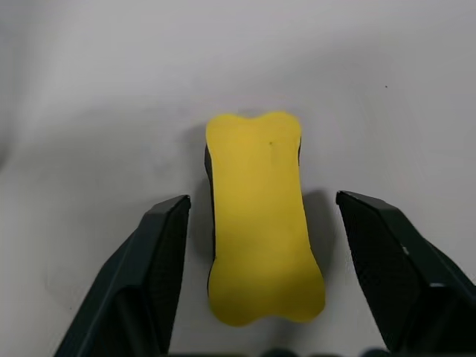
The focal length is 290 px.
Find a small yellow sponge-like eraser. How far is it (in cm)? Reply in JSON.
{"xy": [265, 273], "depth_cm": 8.6}
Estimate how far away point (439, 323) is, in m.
0.063
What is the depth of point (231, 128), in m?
0.099
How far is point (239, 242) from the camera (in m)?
0.088
